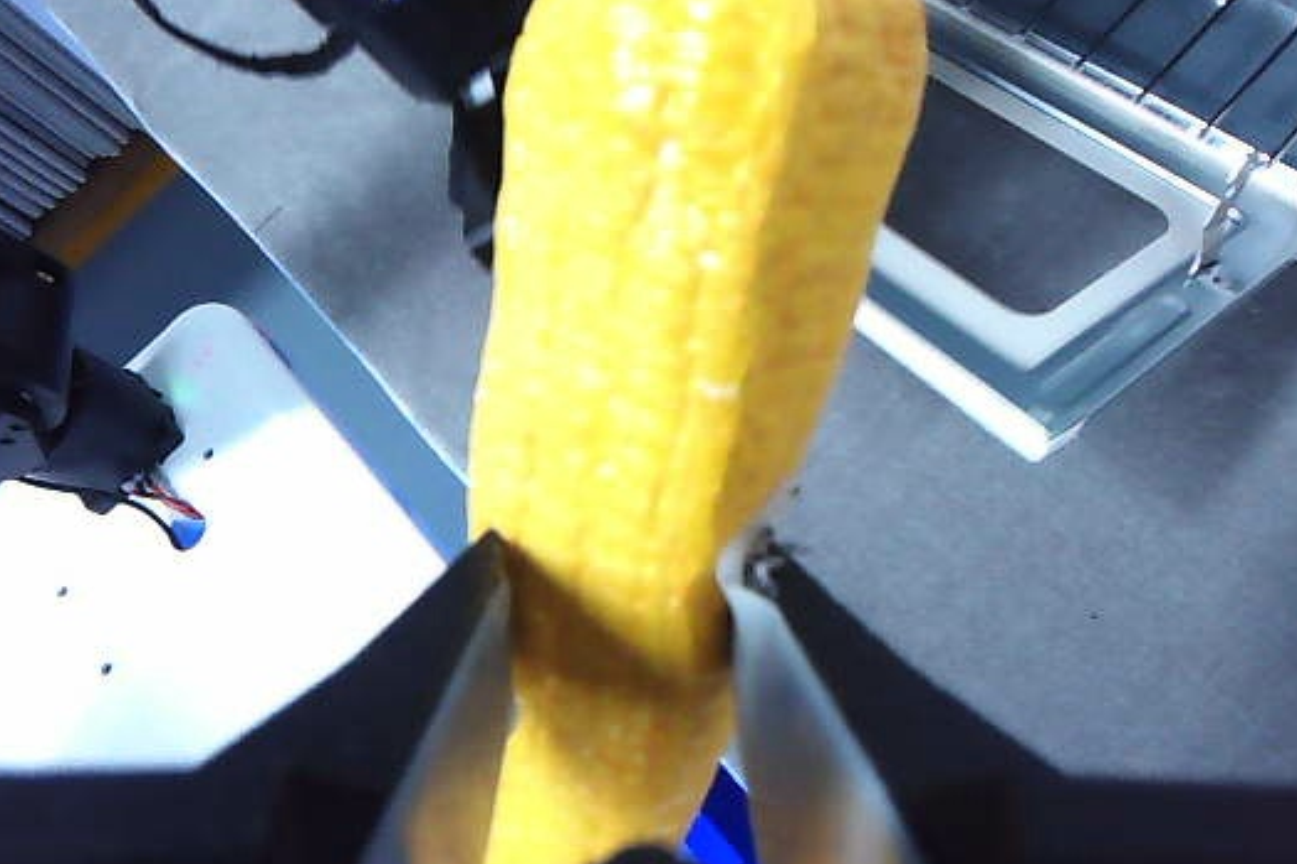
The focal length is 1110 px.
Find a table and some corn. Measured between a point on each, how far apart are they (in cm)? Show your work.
Table: at (1204, 575), depth ≈ 38.7 cm
Corn: at (689, 276), depth ≈ 10.1 cm
Gap in the image plane ≈ 21.1 cm
Depth gap = 38.7 − 10.1 = 28.6 cm
Total distance = √(gap in the image plane² + depth gap²) = √(21.1² + 28.6²) = 35.5 cm
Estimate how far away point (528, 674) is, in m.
0.125
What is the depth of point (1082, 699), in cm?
38.4
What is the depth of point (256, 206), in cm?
60.3
